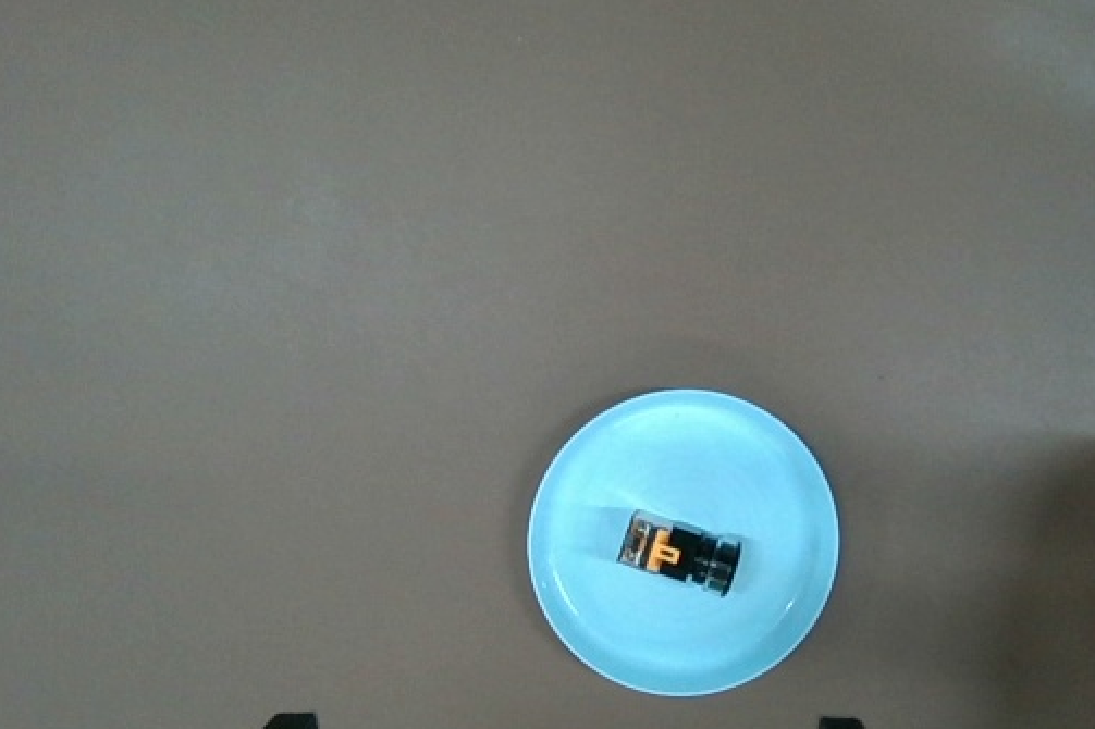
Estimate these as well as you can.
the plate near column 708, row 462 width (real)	187 mm
